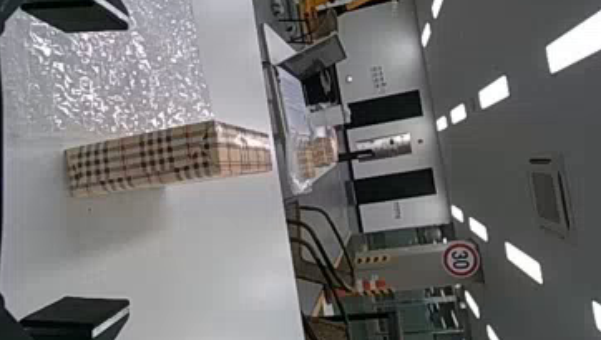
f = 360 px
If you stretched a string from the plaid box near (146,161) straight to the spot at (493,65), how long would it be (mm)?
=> Roughly 5643 millimetres
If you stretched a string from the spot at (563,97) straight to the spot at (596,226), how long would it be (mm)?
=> Roughly 1172 millimetres
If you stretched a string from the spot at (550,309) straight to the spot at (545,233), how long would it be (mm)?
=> Roughly 1012 millimetres
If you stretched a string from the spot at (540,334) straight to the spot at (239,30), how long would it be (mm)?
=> Roughly 5904 millimetres
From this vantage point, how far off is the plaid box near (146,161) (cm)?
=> Roughly 21.7 centimetres
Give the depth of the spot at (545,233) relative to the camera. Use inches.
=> Roughly 162.3 inches
